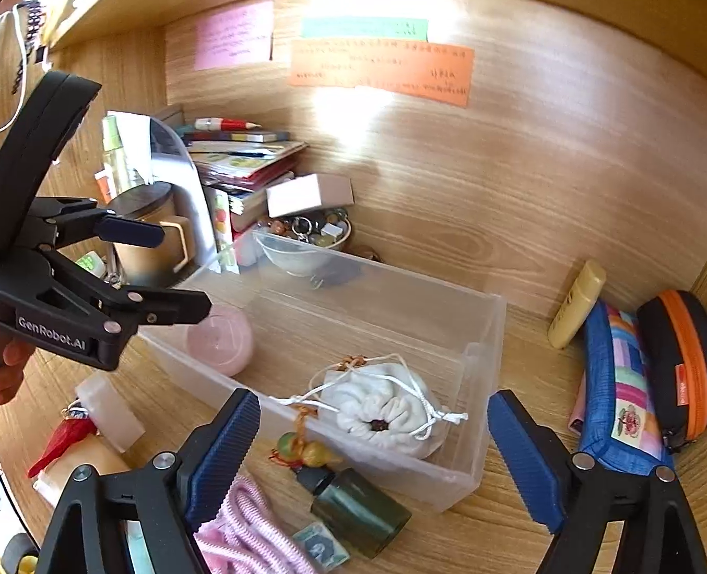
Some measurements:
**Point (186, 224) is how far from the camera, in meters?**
0.318

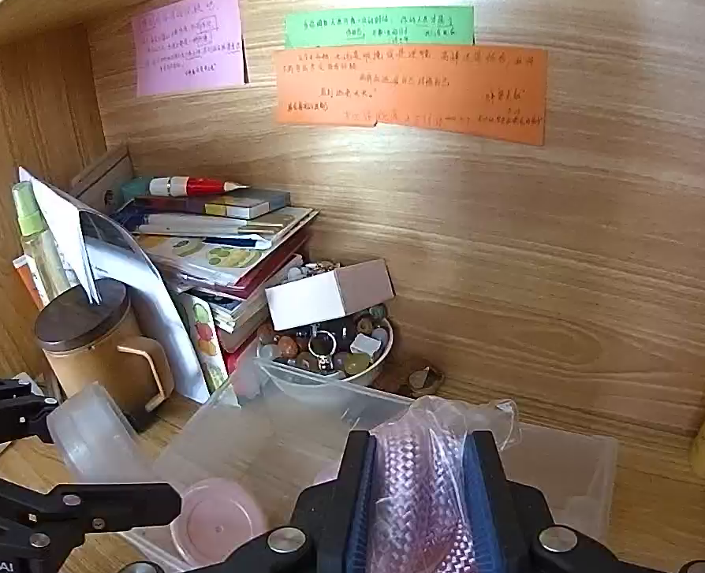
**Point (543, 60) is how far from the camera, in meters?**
0.263

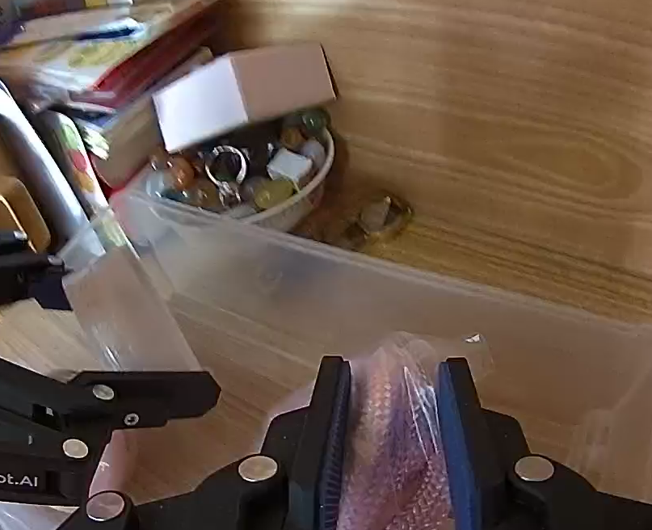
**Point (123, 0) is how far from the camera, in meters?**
0.244

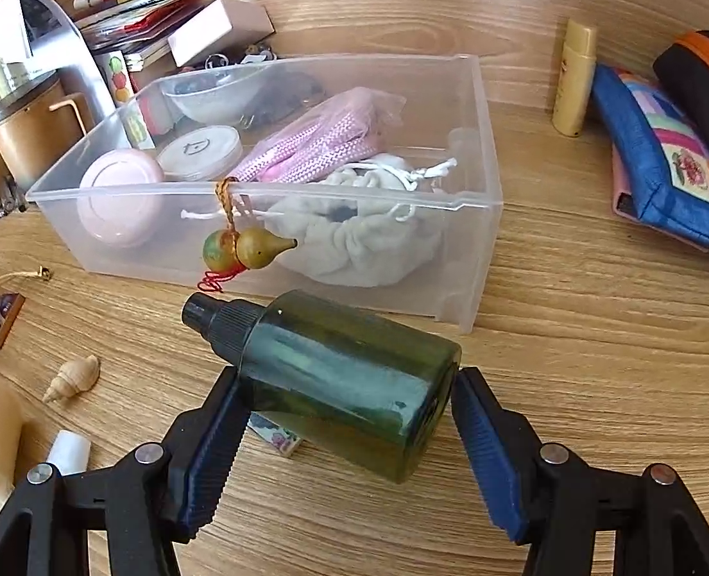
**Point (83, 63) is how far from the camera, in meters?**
0.258

